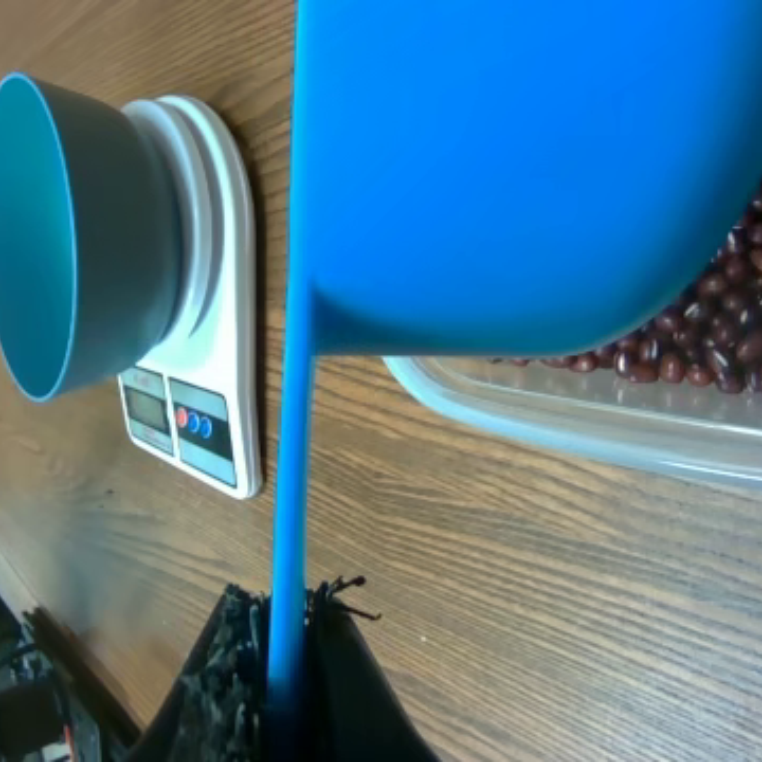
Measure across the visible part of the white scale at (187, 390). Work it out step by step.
Actual size ≈ 21.6 cm
Edge pixels: (181, 95), (191, 472)
Apparent size = √((191 − 181)² + (472 − 95)²) = 377 px
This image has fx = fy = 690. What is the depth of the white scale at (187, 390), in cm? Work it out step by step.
Depth = focal length × actual size / apparent size = 690 × 21.6 / 377 = 39.5 cm
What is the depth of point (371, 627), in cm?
32.8
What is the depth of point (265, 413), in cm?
37.8
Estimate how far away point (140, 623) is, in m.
0.553
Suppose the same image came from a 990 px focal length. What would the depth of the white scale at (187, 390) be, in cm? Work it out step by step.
Depth = focal length × actual size / apparent size = 990 × 21.6 / 377 = 56.7 cm
